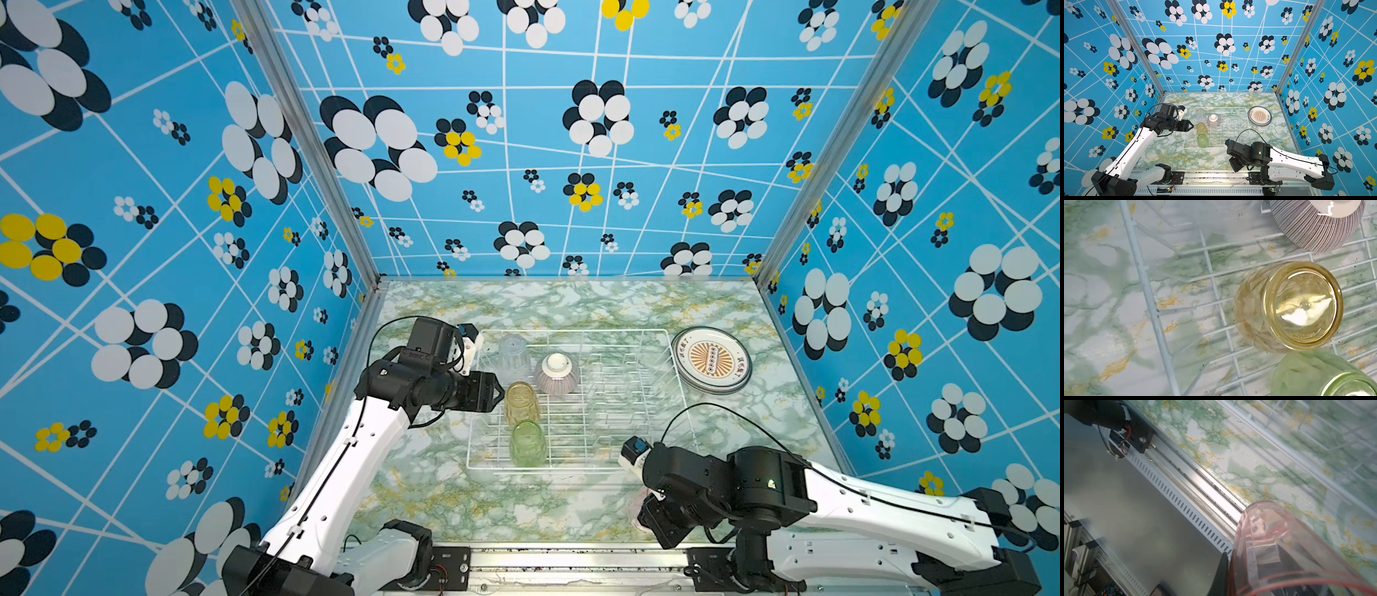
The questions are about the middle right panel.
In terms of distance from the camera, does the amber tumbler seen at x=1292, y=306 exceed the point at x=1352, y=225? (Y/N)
N

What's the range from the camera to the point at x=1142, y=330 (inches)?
11.1

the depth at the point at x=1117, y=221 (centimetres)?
28.7

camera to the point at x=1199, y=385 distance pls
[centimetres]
28.2

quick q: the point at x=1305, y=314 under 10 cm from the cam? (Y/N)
N

